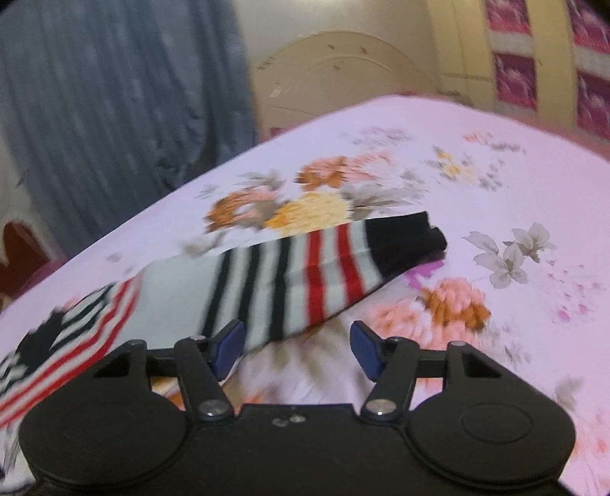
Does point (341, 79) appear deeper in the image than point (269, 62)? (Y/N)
Y
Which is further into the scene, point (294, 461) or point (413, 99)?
point (413, 99)
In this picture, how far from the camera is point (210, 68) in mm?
approximately 1188mm
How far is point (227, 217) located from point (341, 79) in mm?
approximately 1714mm
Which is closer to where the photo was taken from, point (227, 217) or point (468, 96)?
point (227, 217)
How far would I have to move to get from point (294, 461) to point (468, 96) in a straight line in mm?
approximately 2805mm
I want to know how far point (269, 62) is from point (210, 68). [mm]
approximately 400mm
